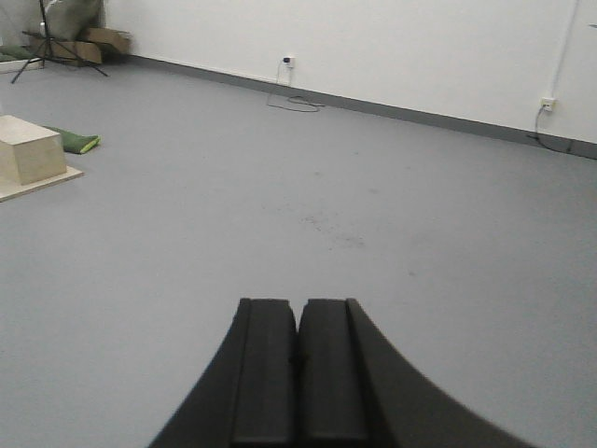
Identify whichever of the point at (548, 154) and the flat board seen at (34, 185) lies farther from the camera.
The point at (548, 154) is further.
